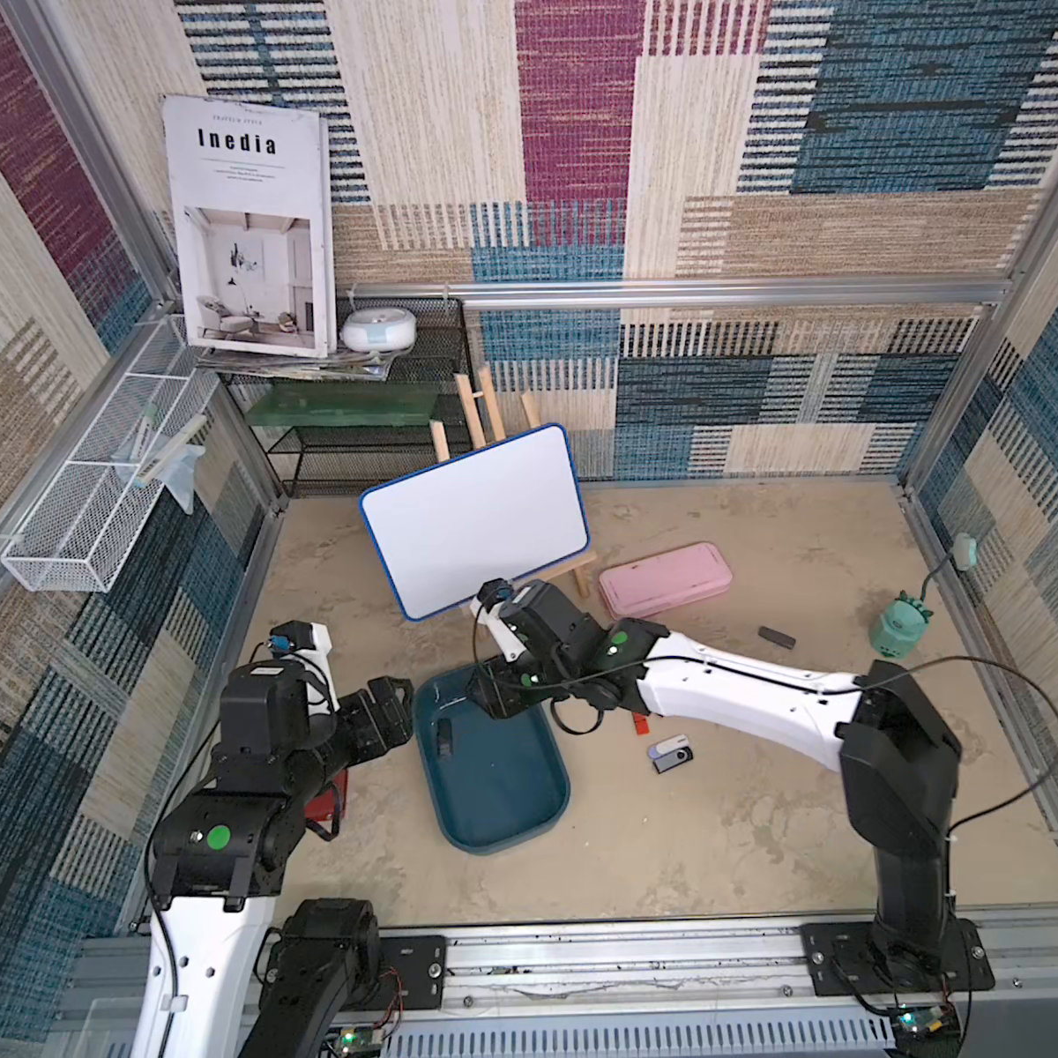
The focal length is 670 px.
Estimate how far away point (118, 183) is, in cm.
81.8
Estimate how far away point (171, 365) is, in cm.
92.0
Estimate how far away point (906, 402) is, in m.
1.148
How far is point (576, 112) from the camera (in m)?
0.793
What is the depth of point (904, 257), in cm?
94.8
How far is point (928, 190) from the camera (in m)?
0.874
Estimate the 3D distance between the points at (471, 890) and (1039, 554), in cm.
89.4
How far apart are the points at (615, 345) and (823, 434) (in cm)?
42.4
